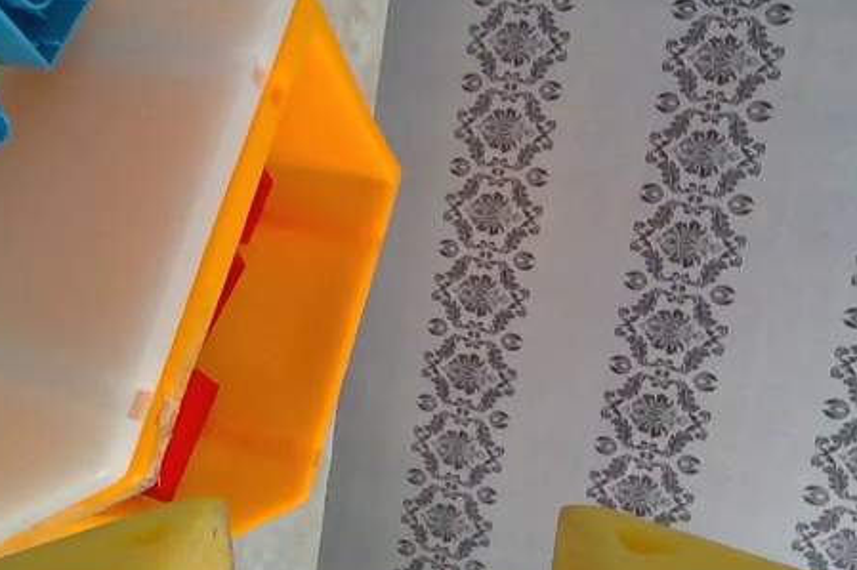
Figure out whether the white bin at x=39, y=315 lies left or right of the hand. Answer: left
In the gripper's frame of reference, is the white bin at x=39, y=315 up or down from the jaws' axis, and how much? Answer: down: 2.1 centimeters
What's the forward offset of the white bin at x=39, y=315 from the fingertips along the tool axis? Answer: 9.2 centimeters
